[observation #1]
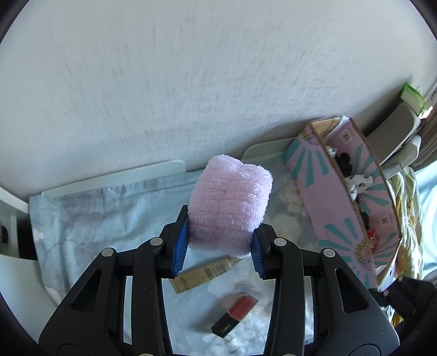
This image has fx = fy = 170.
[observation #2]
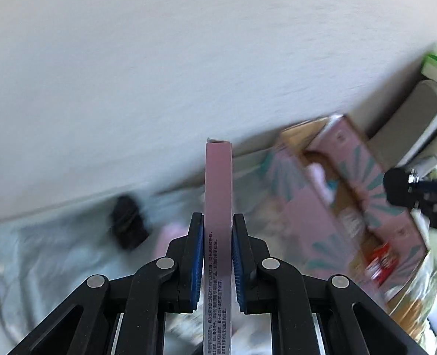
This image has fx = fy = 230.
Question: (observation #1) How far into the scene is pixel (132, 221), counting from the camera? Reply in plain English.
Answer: Pixel (132, 221) appears at a camera distance of 23.9 cm.

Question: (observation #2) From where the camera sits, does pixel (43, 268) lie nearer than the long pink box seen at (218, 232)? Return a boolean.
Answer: false

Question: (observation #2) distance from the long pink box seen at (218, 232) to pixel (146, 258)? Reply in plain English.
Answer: The distance of the long pink box seen at (218, 232) from pixel (146, 258) is about 23.4 cm.

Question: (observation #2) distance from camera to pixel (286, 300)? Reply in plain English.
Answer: Pixel (286, 300) sits 6.2 cm from the camera.

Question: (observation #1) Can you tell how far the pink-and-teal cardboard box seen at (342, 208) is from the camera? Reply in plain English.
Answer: In camera coordinates, the pink-and-teal cardboard box seen at (342, 208) has a depth of 22.2 cm.

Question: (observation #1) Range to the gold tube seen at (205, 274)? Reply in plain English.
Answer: From the lens, the gold tube seen at (205, 274) is about 22.5 cm away.

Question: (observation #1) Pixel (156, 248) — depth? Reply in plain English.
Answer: Pixel (156, 248) sits 7.2 cm from the camera.

